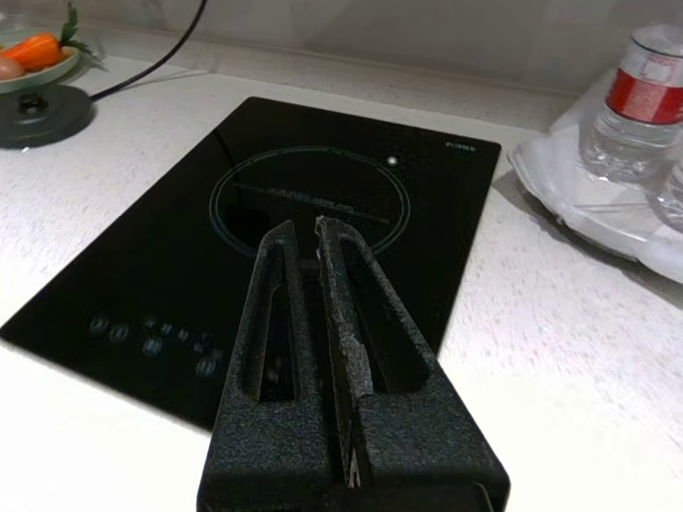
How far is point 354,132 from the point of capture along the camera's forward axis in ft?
2.015

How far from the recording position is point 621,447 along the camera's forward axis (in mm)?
353

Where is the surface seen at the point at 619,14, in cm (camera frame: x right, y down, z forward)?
(27.9, -24.5, 58.0)

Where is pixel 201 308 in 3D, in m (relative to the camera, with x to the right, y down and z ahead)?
(-0.108, 0.041, 0.406)

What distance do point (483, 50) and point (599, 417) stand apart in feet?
1.422

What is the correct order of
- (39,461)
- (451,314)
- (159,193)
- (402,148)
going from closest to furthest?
(39,461)
(451,314)
(159,193)
(402,148)

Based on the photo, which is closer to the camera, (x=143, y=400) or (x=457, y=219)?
(x=143, y=400)

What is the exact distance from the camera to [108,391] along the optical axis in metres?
0.352

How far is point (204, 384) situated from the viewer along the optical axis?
359mm

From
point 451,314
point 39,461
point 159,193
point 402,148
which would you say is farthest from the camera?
point 402,148

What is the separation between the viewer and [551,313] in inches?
16.94

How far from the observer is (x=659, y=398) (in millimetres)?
382

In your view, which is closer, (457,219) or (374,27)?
(457,219)

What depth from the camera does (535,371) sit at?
390 mm

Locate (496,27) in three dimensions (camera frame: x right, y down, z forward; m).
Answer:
(0.169, -0.253, 0.619)

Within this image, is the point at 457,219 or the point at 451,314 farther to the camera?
the point at 457,219

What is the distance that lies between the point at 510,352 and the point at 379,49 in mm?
427

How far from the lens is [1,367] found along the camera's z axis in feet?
1.174

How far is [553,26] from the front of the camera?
1.978 ft

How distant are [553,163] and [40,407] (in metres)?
0.496

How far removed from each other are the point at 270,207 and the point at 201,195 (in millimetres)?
69

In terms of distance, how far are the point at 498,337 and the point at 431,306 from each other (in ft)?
0.172

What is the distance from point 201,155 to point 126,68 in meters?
0.254
